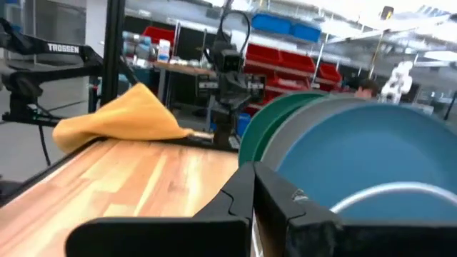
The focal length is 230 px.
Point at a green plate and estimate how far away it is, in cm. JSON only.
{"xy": [267, 120], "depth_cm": 39.5}
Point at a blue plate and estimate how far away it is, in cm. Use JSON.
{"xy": [378, 143], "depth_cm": 25.0}
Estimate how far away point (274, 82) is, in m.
3.743
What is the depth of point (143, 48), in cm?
238.7
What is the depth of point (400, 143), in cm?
25.3
